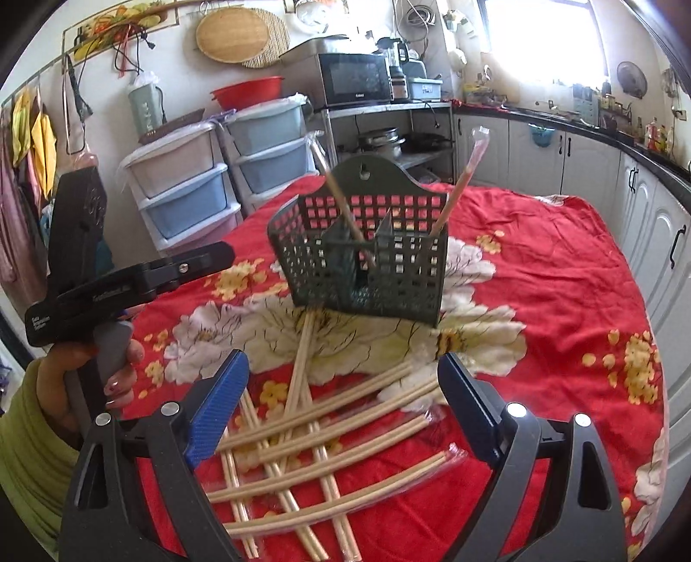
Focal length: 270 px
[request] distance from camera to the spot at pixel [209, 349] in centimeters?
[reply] About 28.4 centimetres from the camera.
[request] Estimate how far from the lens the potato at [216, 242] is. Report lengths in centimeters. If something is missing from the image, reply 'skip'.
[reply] skip
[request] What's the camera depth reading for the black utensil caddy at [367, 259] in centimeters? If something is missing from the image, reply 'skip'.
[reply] The black utensil caddy at [367, 259] sits about 24.1 centimetres away.
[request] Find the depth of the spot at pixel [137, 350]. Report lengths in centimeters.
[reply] 15.0 centimetres, roughly.
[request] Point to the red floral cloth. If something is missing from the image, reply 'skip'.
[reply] [561, 276]
